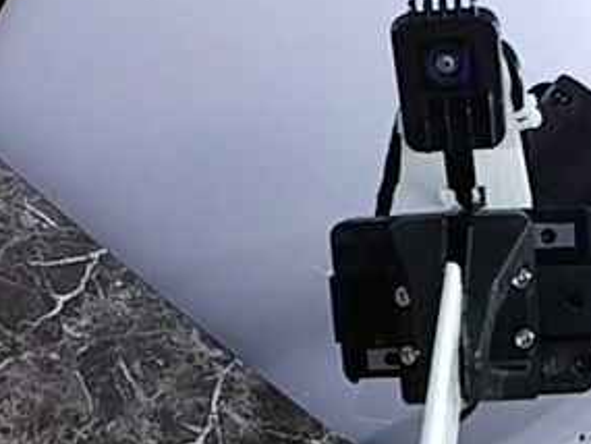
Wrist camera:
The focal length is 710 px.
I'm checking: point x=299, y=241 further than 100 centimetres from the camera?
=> No.
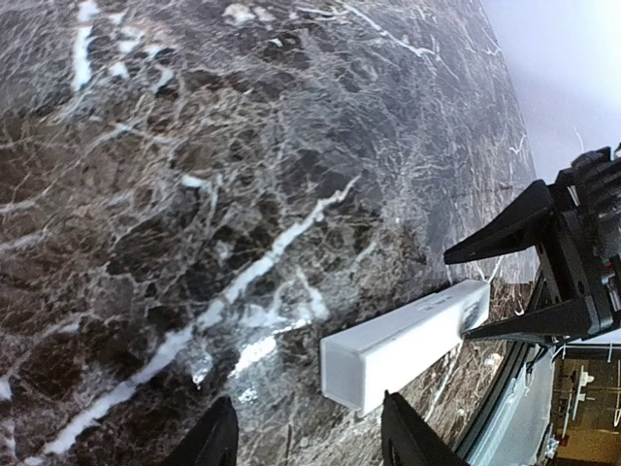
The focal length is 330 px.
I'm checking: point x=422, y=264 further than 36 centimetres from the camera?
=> No.
